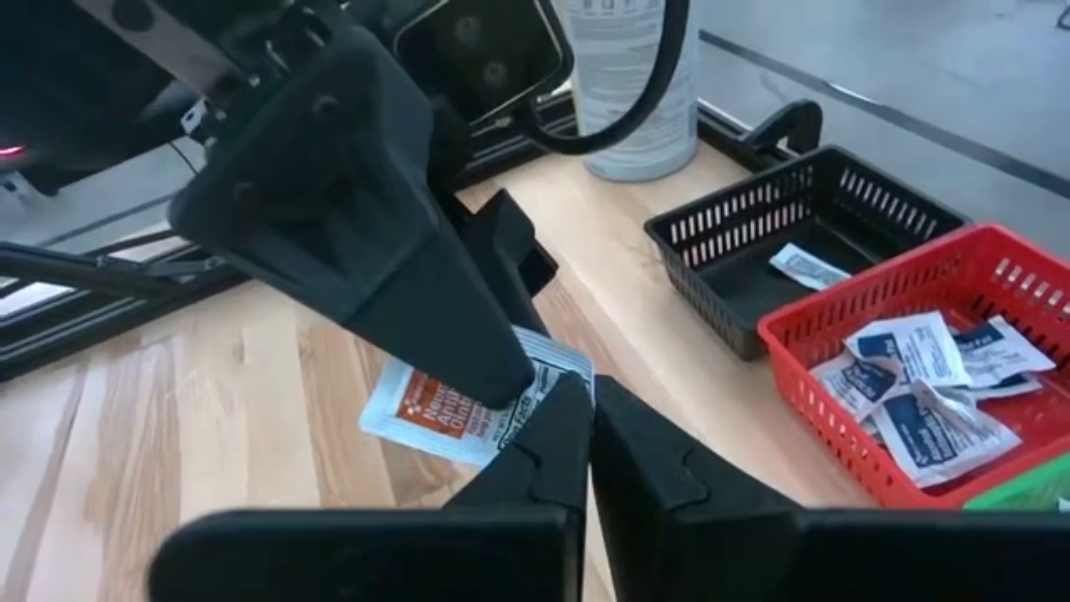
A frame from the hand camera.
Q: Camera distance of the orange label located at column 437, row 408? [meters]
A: Approx. 0.110 meters.
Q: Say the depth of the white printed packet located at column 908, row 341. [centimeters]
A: Approx. 29.6 centimeters.
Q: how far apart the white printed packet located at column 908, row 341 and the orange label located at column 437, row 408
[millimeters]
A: Approx. 291 millimeters.
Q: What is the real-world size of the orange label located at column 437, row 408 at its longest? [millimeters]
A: Approx. 14 millimeters.
